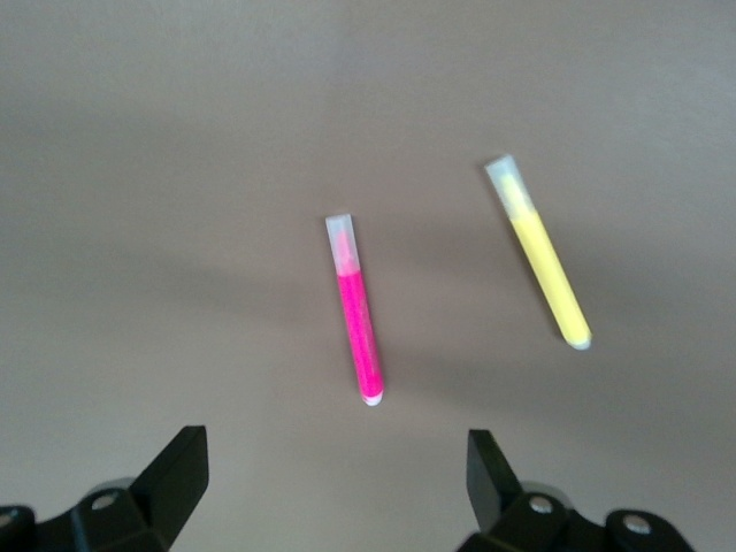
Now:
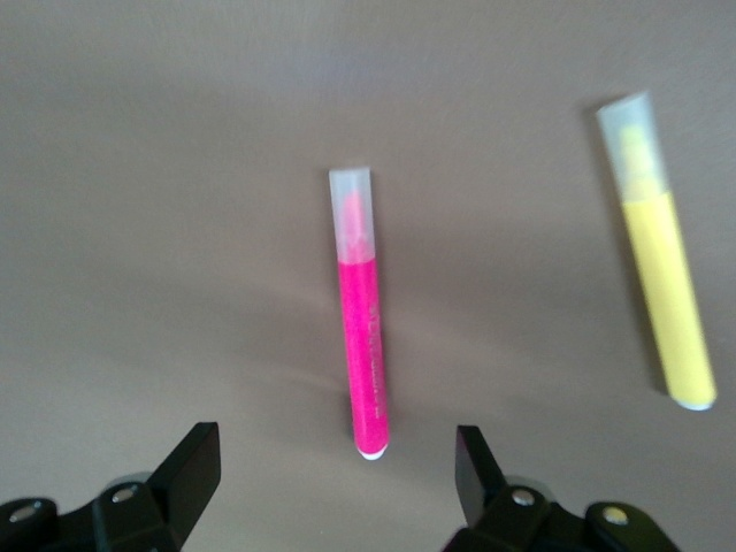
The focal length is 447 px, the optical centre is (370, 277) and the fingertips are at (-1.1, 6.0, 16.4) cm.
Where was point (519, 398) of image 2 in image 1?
[468, 350]
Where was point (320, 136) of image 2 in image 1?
[317, 197]
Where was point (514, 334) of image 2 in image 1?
[457, 307]
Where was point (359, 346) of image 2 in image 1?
[356, 329]
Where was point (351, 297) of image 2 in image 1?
[347, 296]
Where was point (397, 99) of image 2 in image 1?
[362, 171]
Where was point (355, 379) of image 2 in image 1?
[356, 351]
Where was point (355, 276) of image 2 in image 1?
[349, 283]
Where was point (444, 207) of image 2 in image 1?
[400, 233]
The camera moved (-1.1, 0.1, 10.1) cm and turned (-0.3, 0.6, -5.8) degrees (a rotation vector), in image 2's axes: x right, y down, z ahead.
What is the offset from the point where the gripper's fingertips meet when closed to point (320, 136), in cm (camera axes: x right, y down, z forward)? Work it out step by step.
Same point in image 1: (317, 197)
Lens distortion: small
Corrected for the turn = (317, 197) rotated by (0.3, -0.6, 5.8) degrees = (321, 189)
Disparity in y = 189 − 136 = 53 px
Pixels from centre = 189 − 277 = -88 px
Depth = (focal length × move down − pixels from centre × move ahead) ÷ disparity = (447 × 0.1 − (-88) × 10.1) ÷ 53 = (44.7 − (-888.8)) ÷ 53 = 933.5 ÷ 53 = 17.6 cm
Right of the camera = (x − centre x) × depth ÷ focal length = (320 − 370) × 17.6 ÷ 447 = -2.0 cm
Down from the camera = (y − centre y) × depth ÷ focal length = (136 − 277) × 17.6 ÷ 447 = -5.6 cm
From the fingertips = (right, down, depth) − fingertips = (-2.0, -5.6, 17.6) − (-1.1, 6.0, 16.4) = (-0.9, -11.6, 1.2) cm
Between the fingers? no
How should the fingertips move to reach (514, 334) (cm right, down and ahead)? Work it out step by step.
Same point in image 1: (457, 307)
Lens distortion: small
Corrected for the turn = (457, 307) rotated by (0.3, -0.6, 5.8) degrees = (449, 313)
Disparity in x = 449 − 514 = -65 px
Pixels from centre = 449 − 370 = 79 px
Depth = (focal length × move right − pixels from centre × move ahead) ÷ disparity = (447 × (-1.1) − 79 × 10.1) ÷ (-65) = (-491.7 − 797.9) ÷ (-65) = -1289.6 ÷ (-65) = 19.8 cm
Right of the camera = (x − centre x) × depth ÷ focal length = (514 − 370) × 19.8 ÷ 447 = 6.4 cm
Down from the camera = (y − centre y) × depth ÷ focal length = (334 − 277) × 19.8 ÷ 447 = 2.5 cm
From the fingertips = (right, down, depth) − fingertips = (6.4, 2.5, 19.8) − (-1.1, 6.0, 16.4) = (7.5, -3.5, 3.4) cm
Between the fingers? no
